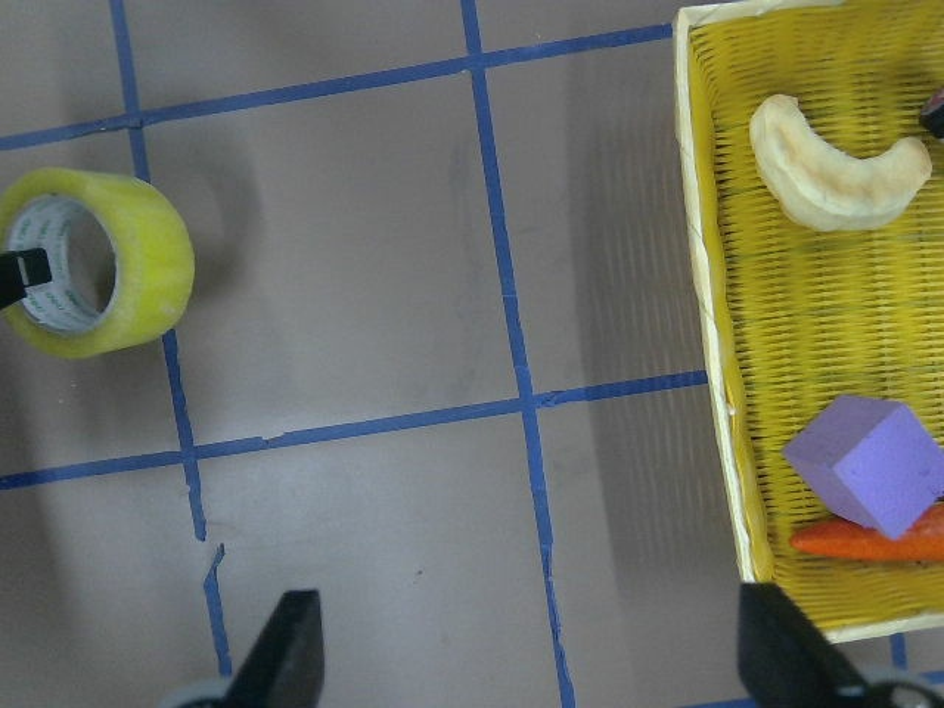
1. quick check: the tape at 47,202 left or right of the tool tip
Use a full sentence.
To grasp the tape at 47,202, the jaws have to slide left.
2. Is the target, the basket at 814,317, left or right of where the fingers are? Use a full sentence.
Relative to my fingers, the basket at 814,317 is on my right.
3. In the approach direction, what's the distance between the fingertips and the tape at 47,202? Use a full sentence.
The axial distance from the jaws to the tape at 47,202 is 27.2 cm.
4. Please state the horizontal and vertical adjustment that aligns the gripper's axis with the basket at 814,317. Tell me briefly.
Go 21.6 cm right and 5.2 cm up.
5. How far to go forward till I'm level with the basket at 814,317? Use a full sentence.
Along the gripper's pointing direction, the basket at 814,317 lies ahead of the fingertips by 31.3 cm.
